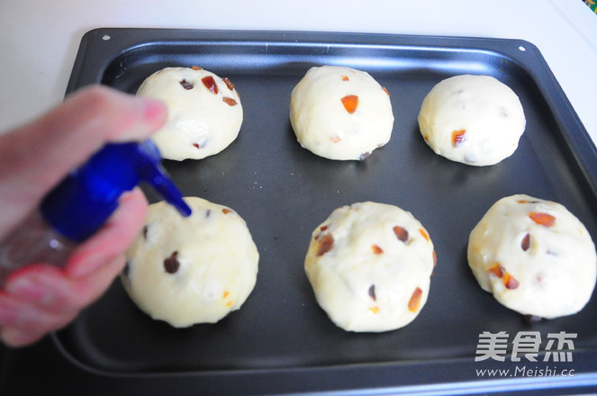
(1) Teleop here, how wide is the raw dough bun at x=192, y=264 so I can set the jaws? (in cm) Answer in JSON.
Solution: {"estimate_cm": 7.4}
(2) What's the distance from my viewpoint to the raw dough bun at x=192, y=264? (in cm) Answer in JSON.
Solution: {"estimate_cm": 39.2}
